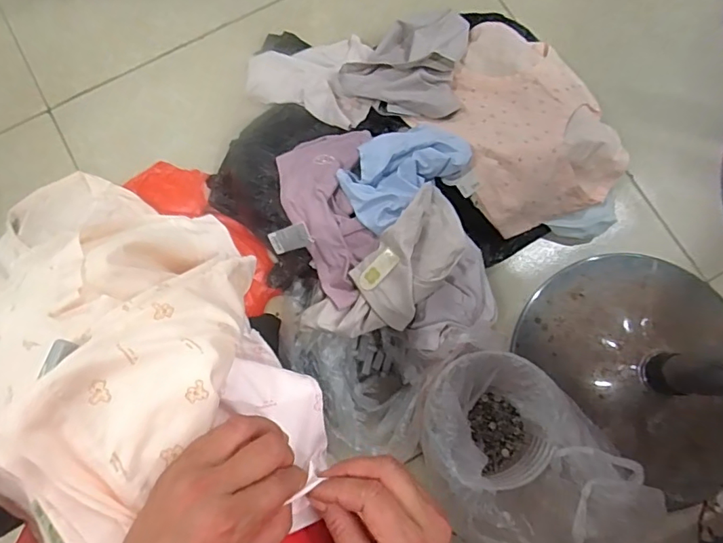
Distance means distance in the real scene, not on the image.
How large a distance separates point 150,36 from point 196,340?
32.43 inches

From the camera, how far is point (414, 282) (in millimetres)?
670

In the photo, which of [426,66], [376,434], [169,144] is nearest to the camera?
[376,434]

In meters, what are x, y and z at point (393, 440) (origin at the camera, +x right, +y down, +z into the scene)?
(0.044, 0.230, 0.684)

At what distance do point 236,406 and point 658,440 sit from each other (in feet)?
2.25

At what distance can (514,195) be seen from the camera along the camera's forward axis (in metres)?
0.77

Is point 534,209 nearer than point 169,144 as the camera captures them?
Yes

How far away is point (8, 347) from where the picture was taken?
323 millimetres

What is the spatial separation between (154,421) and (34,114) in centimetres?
84.6

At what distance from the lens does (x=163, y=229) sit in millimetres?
403

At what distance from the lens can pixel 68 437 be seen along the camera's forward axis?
0.29m

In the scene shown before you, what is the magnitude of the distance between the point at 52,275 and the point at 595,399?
695mm

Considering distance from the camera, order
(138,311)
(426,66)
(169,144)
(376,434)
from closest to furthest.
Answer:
(138,311)
(376,434)
(426,66)
(169,144)

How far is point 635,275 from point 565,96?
0.31 metres

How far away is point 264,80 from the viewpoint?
2.901 feet

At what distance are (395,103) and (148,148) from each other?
1.456 ft

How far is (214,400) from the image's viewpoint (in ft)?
1.06

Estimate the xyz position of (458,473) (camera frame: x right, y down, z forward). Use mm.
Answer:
(111, 230, 575)

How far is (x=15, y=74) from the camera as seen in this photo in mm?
926

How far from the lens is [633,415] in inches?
29.21

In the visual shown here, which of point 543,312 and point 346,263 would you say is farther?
point 543,312

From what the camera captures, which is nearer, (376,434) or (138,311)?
(138,311)

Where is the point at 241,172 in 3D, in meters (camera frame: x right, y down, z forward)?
(-0.190, -0.157, 0.797)
